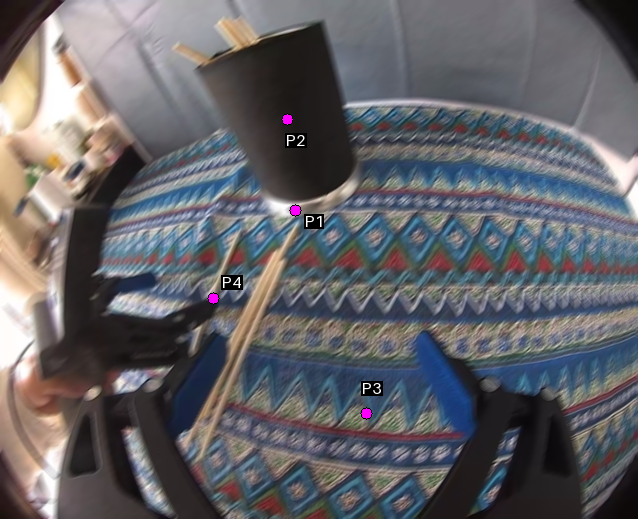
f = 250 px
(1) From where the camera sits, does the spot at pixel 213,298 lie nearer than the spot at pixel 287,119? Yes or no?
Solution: No.
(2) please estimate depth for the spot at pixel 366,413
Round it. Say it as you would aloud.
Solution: Fourteen centimetres.
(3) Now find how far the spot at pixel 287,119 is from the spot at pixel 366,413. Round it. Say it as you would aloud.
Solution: Twenty-two centimetres.
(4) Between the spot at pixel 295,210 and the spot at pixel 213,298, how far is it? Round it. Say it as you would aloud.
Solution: Twelve centimetres.
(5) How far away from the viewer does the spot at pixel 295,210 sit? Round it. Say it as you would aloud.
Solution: Twenty-four centimetres.
